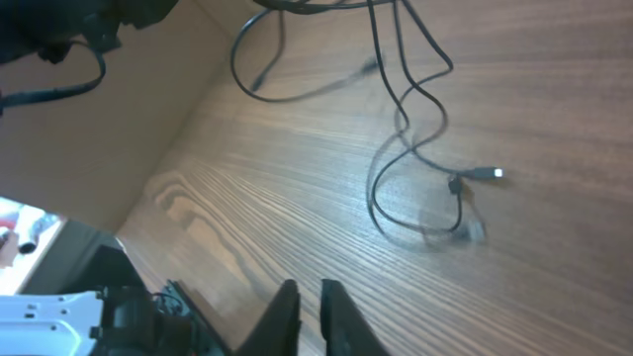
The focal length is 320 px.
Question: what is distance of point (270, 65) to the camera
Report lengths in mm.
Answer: About 791 millimetres.

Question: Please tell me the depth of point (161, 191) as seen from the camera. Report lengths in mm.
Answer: 837 millimetres or so.

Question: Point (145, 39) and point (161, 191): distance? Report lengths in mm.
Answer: It comes to 404 millimetres.

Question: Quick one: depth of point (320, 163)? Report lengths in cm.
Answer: Looks like 52.5 centimetres.

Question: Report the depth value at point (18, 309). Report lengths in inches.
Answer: I'd say 13.5 inches.

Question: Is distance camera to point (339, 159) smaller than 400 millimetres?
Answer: No

